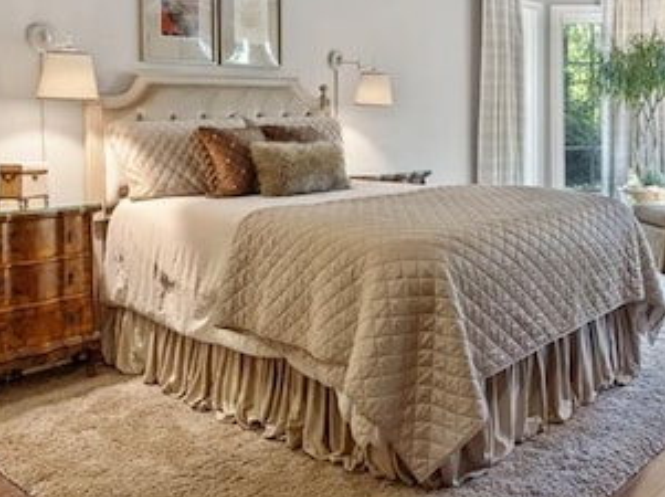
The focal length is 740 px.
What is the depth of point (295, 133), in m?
4.131
